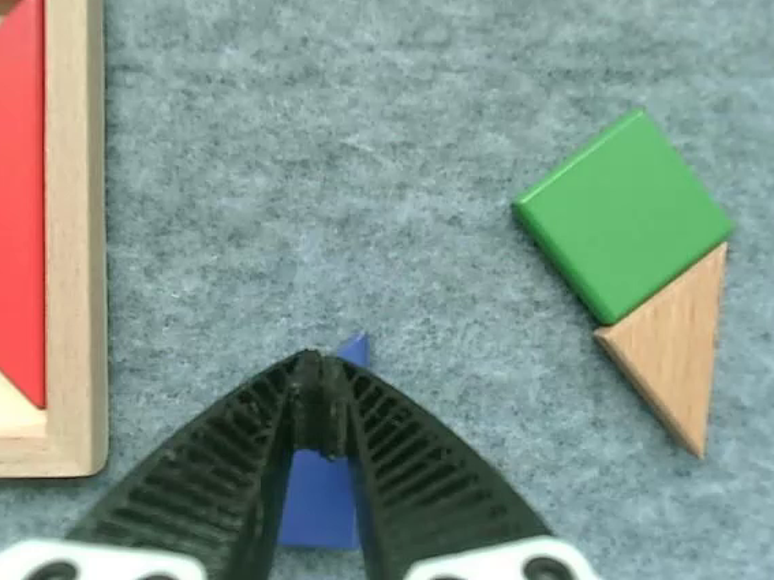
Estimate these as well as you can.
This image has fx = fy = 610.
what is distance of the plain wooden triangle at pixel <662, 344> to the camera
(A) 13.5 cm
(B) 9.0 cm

(A)

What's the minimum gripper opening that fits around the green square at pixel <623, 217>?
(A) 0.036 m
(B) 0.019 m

(A)

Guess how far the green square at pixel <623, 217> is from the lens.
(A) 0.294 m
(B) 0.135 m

(B)

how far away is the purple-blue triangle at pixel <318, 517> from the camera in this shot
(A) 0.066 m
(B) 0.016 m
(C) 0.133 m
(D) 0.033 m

(C)

